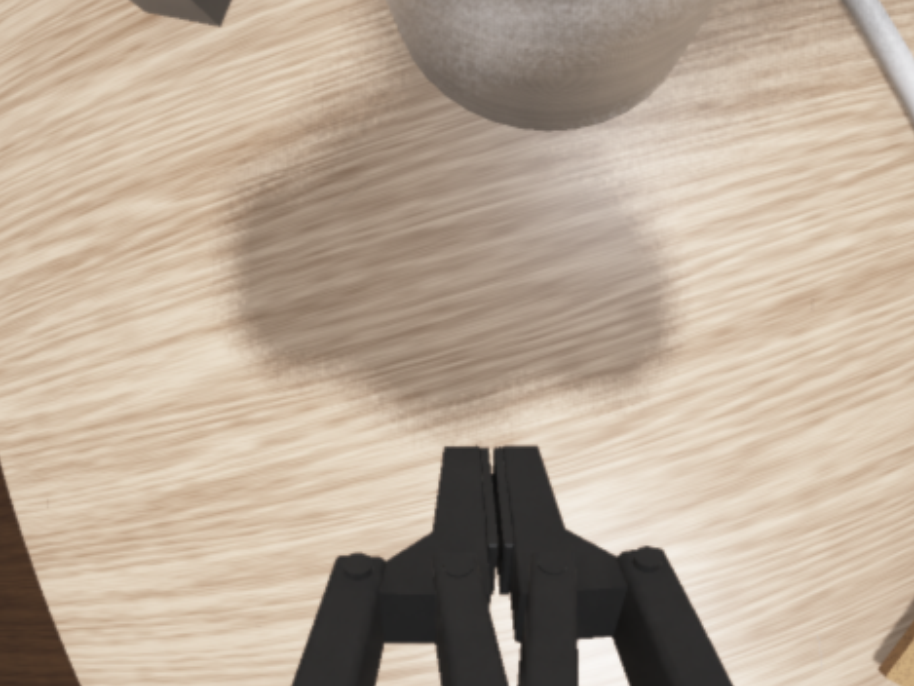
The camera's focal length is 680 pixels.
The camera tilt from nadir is 5 deg.
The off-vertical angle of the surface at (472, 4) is 0 deg.
